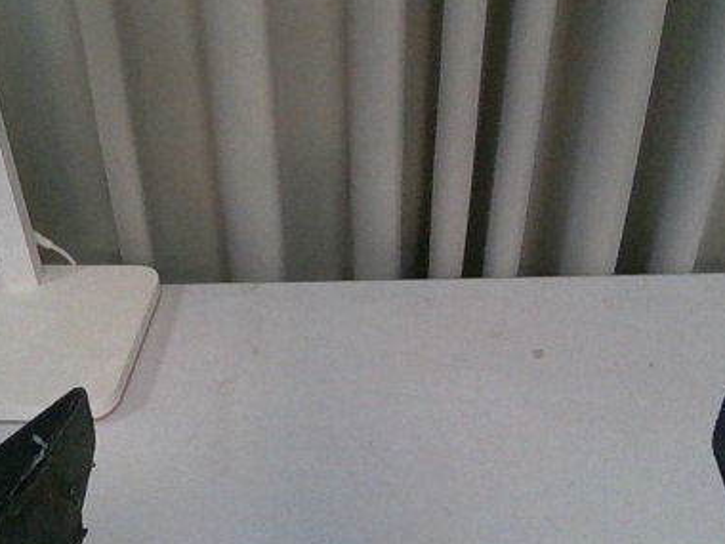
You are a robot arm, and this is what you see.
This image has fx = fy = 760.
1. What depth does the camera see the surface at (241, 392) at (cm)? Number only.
50.9
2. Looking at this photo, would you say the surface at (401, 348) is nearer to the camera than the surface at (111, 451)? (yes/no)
No
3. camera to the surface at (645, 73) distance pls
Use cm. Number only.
54.9
